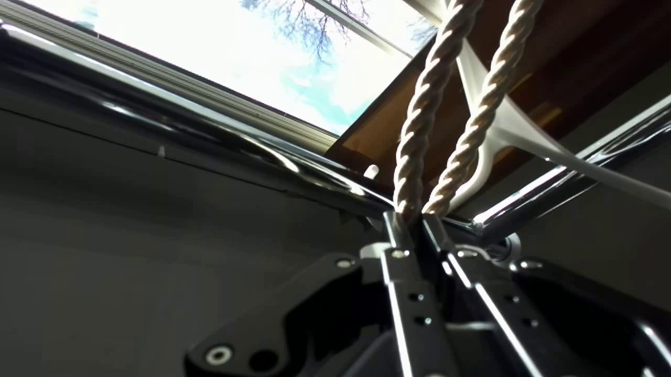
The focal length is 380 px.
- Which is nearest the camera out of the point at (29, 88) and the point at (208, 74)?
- the point at (29, 88)
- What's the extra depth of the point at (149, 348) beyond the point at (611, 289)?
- about 83.0cm
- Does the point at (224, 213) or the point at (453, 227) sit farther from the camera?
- the point at (224, 213)
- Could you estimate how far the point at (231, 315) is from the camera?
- about 109.3cm
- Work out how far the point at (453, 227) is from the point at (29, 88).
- about 25.8cm
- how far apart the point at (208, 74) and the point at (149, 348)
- about 72.3cm
